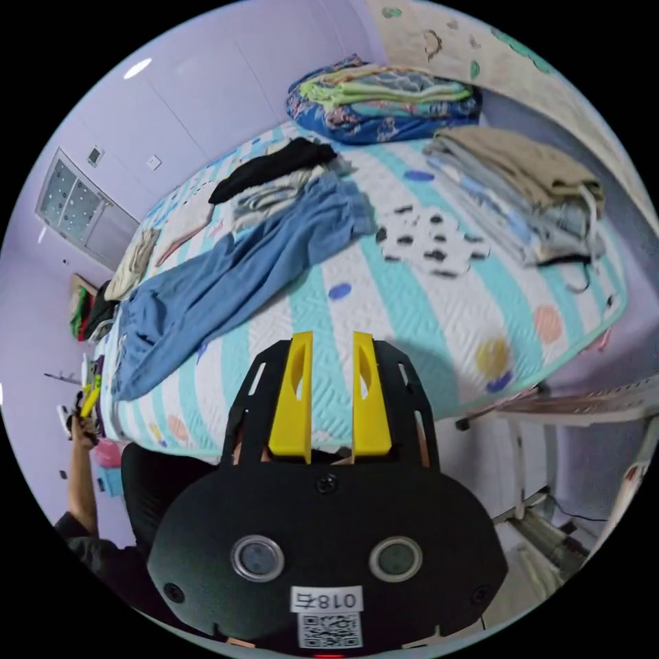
Q: please estimate depth for the striped bedspread at pixel (412, 302)
A: Around 0.248 metres.
Q: Tell me which of point (268, 445) and point (419, 190) is more distant from the lens.
A: The farther one is point (419, 190).
Q: Compare the folded black garment at pixel (271, 168) with point (495, 258): which one is closer to the camera?
A: Point (495, 258) is the nearer one.
Q: From where this photo was taken, how far away is point (250, 482)?
A: Somewhere near 0.043 metres.
Q: At what distance from the camera does point (264, 263) appear?
A: Roughly 0.329 metres from the viewpoint.
Q: How far is point (222, 423) from me, looking through this camera?
A: Estimated at 0.278 metres.
Q: If I'm looking through this camera, how far away is point (293, 327)?
A: About 0.285 metres.
Q: Distance from the folded black garment at pixel (271, 168) to the striped bedspread at pixel (412, 302)?
A: Close to 0.444 metres.
